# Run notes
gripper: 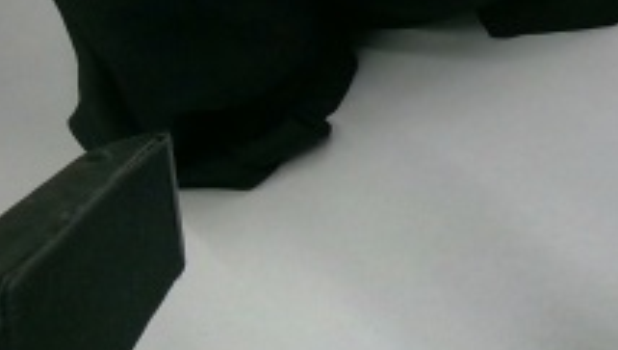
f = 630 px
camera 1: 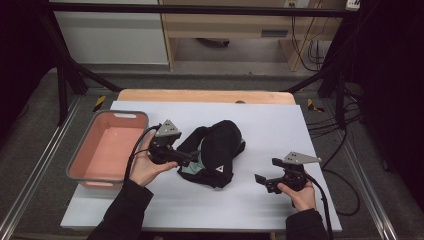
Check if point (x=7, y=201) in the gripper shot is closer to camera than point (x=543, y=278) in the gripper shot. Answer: nope
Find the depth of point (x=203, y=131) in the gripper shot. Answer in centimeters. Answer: 20.2cm
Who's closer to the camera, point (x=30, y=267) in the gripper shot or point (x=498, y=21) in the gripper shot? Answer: point (x=30, y=267) in the gripper shot
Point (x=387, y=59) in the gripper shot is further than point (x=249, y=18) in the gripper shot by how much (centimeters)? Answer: 4.2cm
